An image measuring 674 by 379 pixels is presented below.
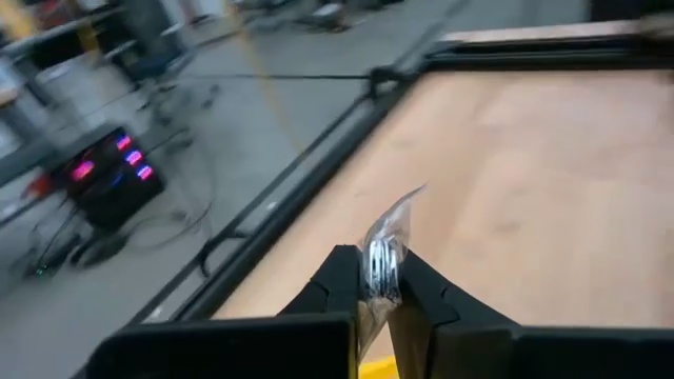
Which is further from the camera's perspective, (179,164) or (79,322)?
(179,164)

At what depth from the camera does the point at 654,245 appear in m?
0.247

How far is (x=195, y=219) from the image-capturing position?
75.83 inches

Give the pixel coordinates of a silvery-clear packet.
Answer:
[384,244]

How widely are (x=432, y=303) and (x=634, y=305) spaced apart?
23.8cm

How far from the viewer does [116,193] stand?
2061 mm

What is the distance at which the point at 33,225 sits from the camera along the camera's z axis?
2258 millimetres

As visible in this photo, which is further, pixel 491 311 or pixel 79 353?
pixel 79 353

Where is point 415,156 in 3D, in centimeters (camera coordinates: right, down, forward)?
(8.9, -4.3, 40.2)

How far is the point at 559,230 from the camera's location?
0.277 m

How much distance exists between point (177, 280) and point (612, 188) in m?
1.680

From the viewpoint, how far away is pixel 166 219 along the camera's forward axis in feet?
6.554

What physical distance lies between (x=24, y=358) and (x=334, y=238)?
1.893 metres

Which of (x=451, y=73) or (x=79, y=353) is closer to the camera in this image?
(x=451, y=73)

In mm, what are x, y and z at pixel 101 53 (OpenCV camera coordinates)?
(-1591, -933, 2255)

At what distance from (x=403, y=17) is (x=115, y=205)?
3437 mm

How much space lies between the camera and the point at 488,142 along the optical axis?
388mm

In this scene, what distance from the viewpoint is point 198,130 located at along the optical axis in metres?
2.881
